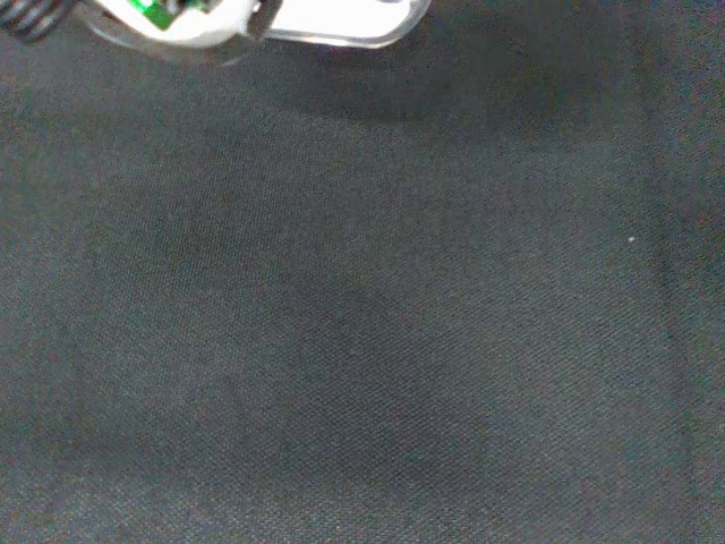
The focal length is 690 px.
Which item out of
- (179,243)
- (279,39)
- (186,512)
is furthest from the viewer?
(279,39)

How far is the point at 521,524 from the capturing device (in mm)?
130

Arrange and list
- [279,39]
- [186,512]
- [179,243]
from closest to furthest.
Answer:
[186,512], [179,243], [279,39]

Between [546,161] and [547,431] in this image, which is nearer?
[547,431]

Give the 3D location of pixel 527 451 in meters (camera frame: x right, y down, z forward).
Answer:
(0.031, 0.035, 0.135)

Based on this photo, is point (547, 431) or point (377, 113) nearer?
point (547, 431)

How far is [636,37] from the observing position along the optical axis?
7.03 inches

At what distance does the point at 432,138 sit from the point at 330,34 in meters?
0.04

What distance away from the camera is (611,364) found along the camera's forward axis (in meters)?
0.14

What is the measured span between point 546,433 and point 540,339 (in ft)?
0.06

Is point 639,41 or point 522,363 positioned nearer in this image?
point 522,363

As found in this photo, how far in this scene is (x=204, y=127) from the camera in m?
0.17

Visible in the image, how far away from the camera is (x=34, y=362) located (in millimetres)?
143

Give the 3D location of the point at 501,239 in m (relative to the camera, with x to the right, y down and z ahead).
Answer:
(0.030, -0.007, 0.155)

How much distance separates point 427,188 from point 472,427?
0.06 metres

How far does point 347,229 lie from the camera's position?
0.16 meters

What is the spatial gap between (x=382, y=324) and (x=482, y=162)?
47 millimetres

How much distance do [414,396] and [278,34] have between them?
9.6 cm

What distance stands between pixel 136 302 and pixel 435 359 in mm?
65

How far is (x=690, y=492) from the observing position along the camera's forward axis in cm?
13.3

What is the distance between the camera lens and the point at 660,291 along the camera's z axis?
15.0 centimetres

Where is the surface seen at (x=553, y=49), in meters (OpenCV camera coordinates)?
(0.048, -0.057, 0.177)

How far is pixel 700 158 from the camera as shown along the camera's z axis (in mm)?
164
